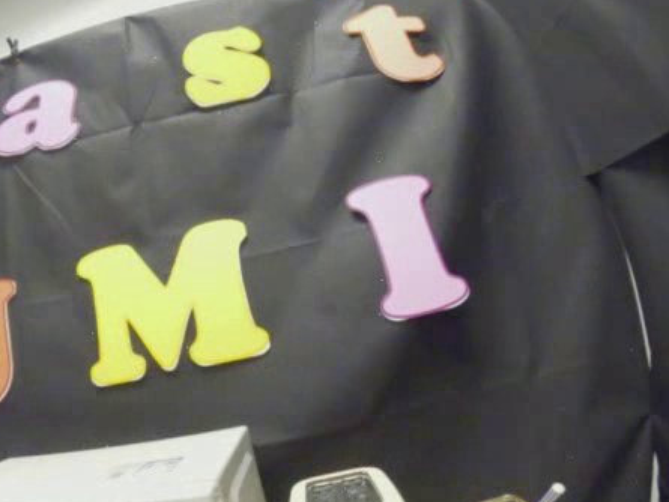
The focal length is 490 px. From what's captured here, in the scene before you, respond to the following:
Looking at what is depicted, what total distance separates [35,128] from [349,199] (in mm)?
756

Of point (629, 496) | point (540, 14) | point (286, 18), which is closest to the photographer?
point (629, 496)

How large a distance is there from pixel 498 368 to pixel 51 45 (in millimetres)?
1394

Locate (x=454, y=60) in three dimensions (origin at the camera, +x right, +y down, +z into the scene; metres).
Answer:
(0.291, -0.519, 1.047)

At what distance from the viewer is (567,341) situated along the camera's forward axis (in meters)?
0.844

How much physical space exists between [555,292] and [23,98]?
51.24 inches

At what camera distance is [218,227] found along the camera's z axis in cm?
93.2

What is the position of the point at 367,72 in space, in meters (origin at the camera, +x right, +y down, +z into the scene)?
(0.085, -0.465, 1.041)

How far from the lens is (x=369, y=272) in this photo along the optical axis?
895 mm

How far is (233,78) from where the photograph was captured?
1039 millimetres

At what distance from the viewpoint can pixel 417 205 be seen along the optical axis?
93.3 cm

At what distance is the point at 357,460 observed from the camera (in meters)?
0.791

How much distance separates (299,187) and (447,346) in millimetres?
446

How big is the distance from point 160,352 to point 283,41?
0.859 m

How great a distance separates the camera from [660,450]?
73.1 cm

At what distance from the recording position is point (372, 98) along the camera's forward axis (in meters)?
1.015

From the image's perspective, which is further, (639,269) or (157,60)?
(157,60)

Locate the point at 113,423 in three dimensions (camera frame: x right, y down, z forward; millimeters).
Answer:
(-416, 358, 786)

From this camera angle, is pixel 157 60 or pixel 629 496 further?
pixel 157 60

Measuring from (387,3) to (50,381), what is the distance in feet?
4.234

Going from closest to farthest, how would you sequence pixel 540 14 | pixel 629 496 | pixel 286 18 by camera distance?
pixel 629 496 → pixel 540 14 → pixel 286 18

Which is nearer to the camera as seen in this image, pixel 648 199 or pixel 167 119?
pixel 648 199

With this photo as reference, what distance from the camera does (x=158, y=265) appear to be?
900 mm
